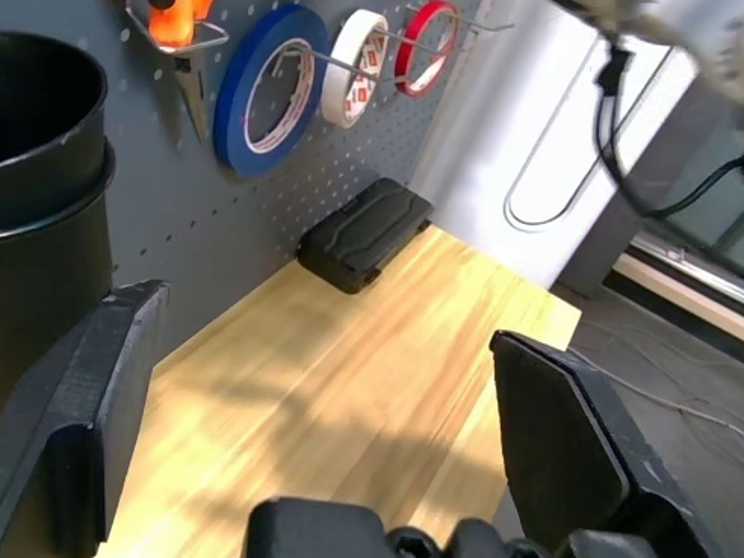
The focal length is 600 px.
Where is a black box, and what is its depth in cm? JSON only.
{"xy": [371, 230], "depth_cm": 67.5}
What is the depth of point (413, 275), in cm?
69.6
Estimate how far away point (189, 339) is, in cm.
52.9
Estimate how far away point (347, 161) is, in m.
0.62
